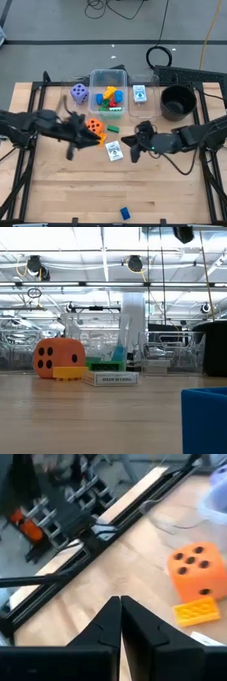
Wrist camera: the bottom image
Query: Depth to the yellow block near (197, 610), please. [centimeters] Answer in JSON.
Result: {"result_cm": 33.7}
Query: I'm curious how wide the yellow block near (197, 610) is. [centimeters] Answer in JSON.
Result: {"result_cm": 3.8}
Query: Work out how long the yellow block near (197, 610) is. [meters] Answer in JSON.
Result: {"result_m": 0.067}
